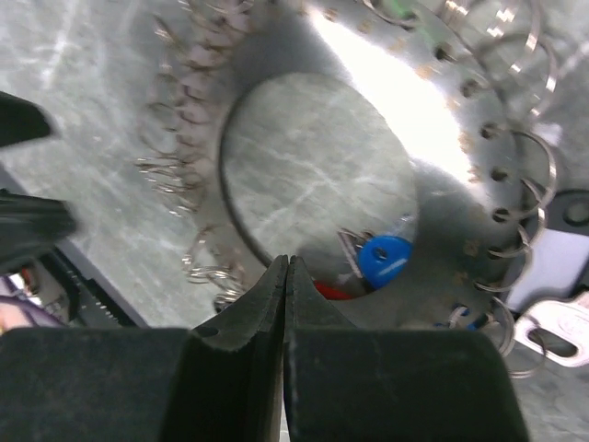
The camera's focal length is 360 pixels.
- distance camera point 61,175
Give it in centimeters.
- 24 centimeters
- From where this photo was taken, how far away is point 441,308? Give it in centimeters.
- 12 centimeters
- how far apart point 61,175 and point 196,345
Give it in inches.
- 10 inches
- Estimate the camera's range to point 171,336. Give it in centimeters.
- 3 centimeters
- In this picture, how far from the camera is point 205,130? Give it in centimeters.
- 15 centimeters
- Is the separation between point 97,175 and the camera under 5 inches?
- nope
